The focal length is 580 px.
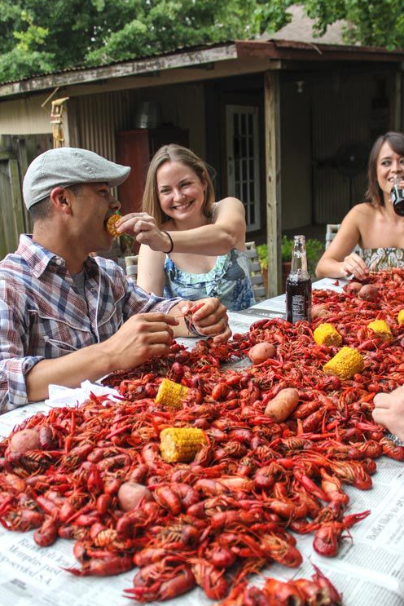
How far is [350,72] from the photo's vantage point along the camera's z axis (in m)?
10.5

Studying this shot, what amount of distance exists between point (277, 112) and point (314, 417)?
20.9 feet

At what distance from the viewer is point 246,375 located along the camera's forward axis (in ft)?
6.71

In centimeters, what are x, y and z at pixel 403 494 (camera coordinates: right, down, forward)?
(50, 48, 146)

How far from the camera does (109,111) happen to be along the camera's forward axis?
1011 centimetres

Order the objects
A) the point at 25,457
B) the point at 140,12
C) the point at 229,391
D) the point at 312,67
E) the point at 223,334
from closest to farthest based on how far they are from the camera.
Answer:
1. the point at 25,457
2. the point at 229,391
3. the point at 223,334
4. the point at 312,67
5. the point at 140,12

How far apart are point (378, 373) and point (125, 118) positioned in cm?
928

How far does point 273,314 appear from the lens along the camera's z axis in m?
3.35

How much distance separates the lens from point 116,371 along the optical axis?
219 centimetres

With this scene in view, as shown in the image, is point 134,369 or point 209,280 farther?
point 209,280

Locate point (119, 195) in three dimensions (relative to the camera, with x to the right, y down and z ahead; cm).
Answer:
(-146, -190, 1027)

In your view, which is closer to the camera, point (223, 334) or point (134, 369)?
point (134, 369)

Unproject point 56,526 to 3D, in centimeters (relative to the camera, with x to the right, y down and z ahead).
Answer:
(-32, 50, 131)

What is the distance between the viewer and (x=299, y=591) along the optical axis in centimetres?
106

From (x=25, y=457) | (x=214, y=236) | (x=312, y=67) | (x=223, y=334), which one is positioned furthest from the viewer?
(x=312, y=67)

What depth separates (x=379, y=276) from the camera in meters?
3.84

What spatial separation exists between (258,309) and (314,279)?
6.16 m

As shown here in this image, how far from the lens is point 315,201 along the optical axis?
51.1 ft

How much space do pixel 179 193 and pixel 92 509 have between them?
2.65 metres

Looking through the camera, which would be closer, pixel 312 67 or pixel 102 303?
pixel 102 303

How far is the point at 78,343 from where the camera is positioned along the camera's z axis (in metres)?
2.58

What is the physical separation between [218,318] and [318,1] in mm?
8092

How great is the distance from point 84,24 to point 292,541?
63.9ft
